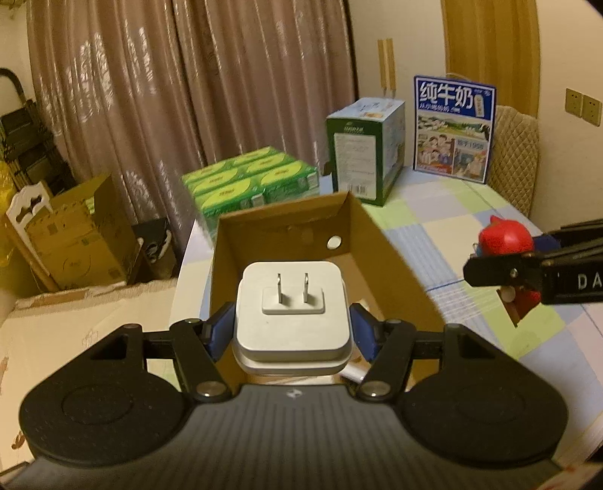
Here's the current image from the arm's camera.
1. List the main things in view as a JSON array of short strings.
["white two-prong charger plug", "black and blue gripper", "open cardboard box", "green boxes", "sign with Chinese text", "red object held by a second gripper", "curtains", "chair", "wall sockets or switches"]
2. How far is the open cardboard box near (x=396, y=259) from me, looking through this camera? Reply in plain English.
The camera is 31.6 cm from the open cardboard box near (x=396, y=259).
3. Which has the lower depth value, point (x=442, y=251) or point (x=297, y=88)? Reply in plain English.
That's point (x=442, y=251).
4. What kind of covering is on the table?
The table has a checked cloth in pale blue, green and other light colours.
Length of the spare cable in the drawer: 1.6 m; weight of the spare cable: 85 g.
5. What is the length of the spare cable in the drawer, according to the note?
1.6 m
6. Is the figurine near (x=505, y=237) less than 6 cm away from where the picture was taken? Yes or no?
no
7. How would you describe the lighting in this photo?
Indoor lighting, fairly dim on the left
